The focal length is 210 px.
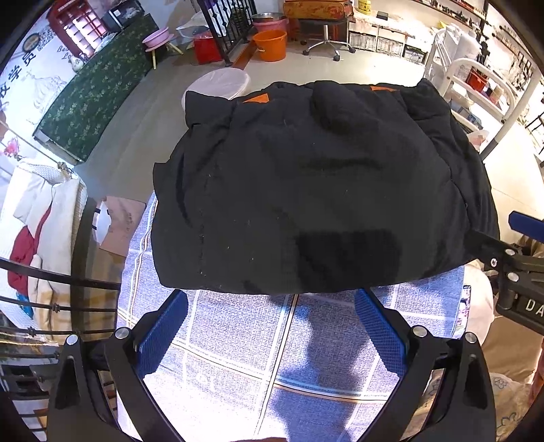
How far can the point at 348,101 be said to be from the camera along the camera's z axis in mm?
191

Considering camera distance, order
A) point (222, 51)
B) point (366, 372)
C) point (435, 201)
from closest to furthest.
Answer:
point (435, 201) → point (366, 372) → point (222, 51)

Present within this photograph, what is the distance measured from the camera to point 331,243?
0.560 ft

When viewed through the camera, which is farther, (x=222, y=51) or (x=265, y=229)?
(x=222, y=51)

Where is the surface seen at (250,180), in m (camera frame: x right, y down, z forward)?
(-0.020, -0.045, 0.195)

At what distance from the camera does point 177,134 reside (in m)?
1.178

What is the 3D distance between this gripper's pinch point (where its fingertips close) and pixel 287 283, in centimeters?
6.1

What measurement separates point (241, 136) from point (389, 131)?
0.162 metres

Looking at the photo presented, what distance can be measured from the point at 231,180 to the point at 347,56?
198.4 centimetres

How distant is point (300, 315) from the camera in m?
0.298

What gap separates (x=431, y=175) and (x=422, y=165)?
0.62 inches

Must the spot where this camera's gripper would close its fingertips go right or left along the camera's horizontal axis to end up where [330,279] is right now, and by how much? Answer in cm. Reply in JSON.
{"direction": "right", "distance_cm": 5.3}

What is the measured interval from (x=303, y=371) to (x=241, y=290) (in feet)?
0.639

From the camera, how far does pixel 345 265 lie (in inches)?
6.79

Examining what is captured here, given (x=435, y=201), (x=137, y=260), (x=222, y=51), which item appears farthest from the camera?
(x=222, y=51)

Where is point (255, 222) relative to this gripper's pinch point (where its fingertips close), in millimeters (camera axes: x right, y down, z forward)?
(-14, -39, 55)

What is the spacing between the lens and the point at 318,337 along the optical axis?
0.926ft

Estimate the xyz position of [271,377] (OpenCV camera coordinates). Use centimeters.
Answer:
(0.0, 24.5, 27.6)

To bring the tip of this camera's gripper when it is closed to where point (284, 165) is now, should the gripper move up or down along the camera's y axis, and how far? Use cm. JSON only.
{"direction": "up", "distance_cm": 9.3}

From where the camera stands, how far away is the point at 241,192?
0.195m

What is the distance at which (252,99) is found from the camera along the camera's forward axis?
0.267 m

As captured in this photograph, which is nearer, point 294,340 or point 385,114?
point 385,114

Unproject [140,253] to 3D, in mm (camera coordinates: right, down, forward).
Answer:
(-277, 54, 374)

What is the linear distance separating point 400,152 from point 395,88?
164 millimetres

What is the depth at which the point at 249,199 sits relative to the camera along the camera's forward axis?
191 millimetres

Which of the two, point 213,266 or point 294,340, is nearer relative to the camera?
point 213,266

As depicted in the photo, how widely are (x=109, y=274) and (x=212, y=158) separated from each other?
1.226 meters
